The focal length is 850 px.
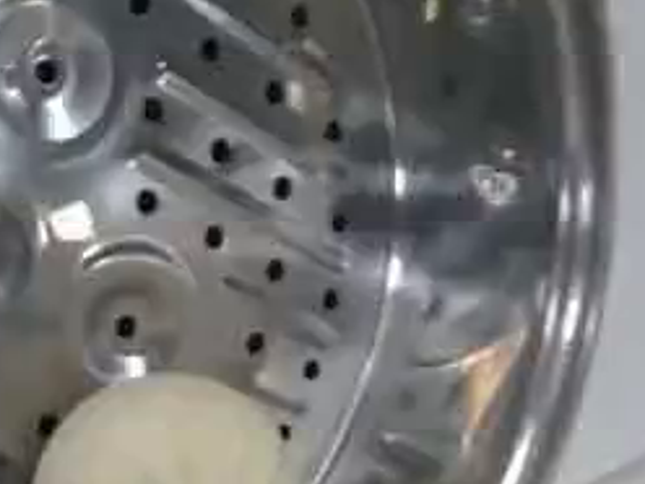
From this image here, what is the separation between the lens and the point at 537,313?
242 mm

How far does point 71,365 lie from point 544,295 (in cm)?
12.6

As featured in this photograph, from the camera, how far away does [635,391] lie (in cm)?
62.9

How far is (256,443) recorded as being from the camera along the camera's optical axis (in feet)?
0.661

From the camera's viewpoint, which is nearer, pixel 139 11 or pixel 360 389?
pixel 139 11

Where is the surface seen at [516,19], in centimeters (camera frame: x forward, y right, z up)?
(22.6, 4.4, 5.3)

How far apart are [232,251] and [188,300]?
0.061ft

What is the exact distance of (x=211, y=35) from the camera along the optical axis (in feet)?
0.740

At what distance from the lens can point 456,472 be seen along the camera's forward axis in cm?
24.3

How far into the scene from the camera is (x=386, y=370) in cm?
26.1

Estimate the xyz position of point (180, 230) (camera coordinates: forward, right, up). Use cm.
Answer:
(22.8, -3.8, 0.3)

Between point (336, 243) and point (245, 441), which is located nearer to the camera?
point (245, 441)

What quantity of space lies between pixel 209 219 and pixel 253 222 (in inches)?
0.54

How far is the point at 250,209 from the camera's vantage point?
0.785ft

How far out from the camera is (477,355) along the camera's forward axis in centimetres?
24.9

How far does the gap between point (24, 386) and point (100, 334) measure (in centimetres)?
2.4

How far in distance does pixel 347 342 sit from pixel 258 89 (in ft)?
0.256

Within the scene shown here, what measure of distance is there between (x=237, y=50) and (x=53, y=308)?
8.3 cm

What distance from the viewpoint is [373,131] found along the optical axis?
0.254m

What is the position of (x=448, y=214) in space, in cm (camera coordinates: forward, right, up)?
(25.4, 3.3, 0.7)
